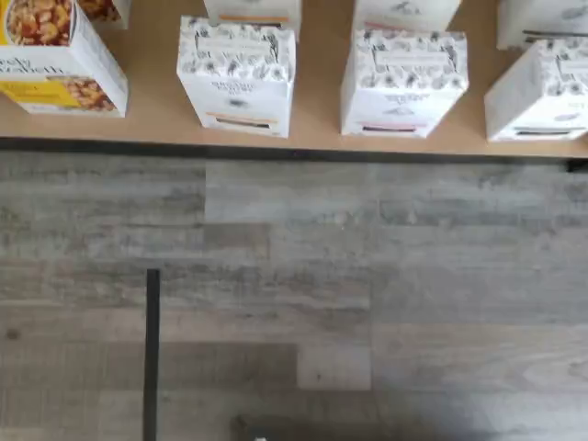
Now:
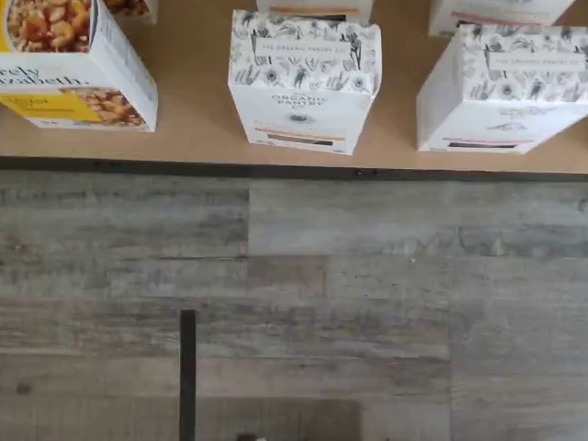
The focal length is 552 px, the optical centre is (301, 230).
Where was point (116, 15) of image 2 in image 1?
[93, 20]
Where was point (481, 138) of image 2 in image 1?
[385, 122]
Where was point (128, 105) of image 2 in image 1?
[101, 92]
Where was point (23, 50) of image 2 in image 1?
[19, 44]
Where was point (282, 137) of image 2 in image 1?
[228, 120]
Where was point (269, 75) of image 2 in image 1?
[209, 66]
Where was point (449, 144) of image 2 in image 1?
[363, 128]
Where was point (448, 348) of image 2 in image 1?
[370, 300]
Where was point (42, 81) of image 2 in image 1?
[33, 70]
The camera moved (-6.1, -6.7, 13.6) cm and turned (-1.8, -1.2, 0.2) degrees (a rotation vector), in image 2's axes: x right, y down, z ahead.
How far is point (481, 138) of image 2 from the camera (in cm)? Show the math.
In image 1: (385, 122)
Lens distortion: small
Corrected for the turn = (385, 122) rotated by (1.8, 1.2, -0.2) degrees = (397, 103)
Disparity in x = 397 - 481 = -84 px
Pixels from centre = 397 - 301 = 96 px
Depth = (focal length · move right - pixels from centre · move ahead) / disparity = (552 · (-6.1) - 96 · 13.6) / (-84) = (-3367.2 - 1305.6) / (-84) = -4672.8 / (-84) = 55.6 cm
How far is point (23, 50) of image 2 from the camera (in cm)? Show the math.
In image 1: (19, 44)
Lens distortion: small
Corrected for the turn = (19, 44) rotated by (1.8, 1.2, -0.2) degrees = (30, 28)
Disparity in y = 28 - 50 = -22 px
Pixels from centre = 28 - 230 = -202 px
Depth = (focal length · move down - pixels from centre · move ahead) / disparity = (552 · (-6.7) - (-202) · 13.6) / (-22) = (-3698.4 - (-2747.2)) / (-22) = -951.2 / (-22) = 43.2 cm
